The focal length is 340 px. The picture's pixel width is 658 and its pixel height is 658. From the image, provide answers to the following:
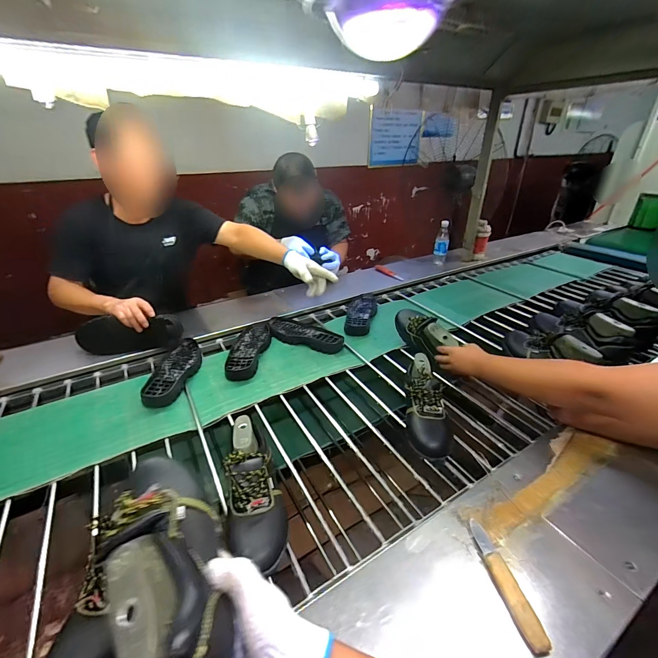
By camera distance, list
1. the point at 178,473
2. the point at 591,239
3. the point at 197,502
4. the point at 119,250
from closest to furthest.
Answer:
the point at 197,502 < the point at 178,473 < the point at 119,250 < the point at 591,239

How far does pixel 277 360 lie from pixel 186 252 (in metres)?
0.58

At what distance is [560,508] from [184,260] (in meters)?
1.29

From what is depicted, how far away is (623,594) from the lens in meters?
0.47

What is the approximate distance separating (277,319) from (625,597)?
103.5 centimetres

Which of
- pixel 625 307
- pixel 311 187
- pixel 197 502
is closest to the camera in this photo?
pixel 197 502

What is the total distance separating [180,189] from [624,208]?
2.89m

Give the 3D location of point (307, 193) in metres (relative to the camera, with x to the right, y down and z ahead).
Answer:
(-0.086, -0.551, 1.377)

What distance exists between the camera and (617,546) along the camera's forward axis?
1.726 ft

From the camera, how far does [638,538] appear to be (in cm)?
53.3

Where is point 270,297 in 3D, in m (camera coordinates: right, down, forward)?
(-0.241, -0.128, 1.396)

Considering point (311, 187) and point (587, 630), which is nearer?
point (587, 630)

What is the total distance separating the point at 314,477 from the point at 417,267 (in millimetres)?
1057

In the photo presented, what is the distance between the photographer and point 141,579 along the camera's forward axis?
0.942 feet

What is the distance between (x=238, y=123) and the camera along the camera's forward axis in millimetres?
2156

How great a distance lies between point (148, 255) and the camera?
47.40 inches

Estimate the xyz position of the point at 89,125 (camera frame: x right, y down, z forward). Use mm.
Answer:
(-698, -594, 988)

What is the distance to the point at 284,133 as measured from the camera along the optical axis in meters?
2.25

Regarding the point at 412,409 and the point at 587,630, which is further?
the point at 412,409

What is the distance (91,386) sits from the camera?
94.2 centimetres

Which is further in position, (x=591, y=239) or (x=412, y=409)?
(x=591, y=239)

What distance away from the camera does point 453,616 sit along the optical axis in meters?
0.46

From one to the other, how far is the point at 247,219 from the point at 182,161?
3.523ft
